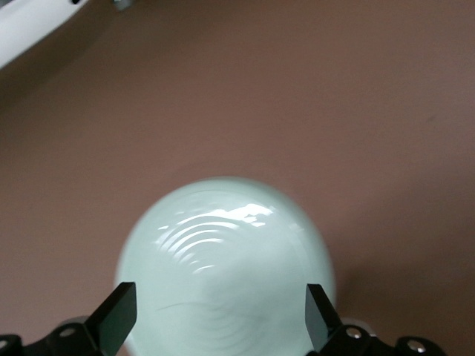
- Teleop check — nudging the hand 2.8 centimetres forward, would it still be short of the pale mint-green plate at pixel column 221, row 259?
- yes
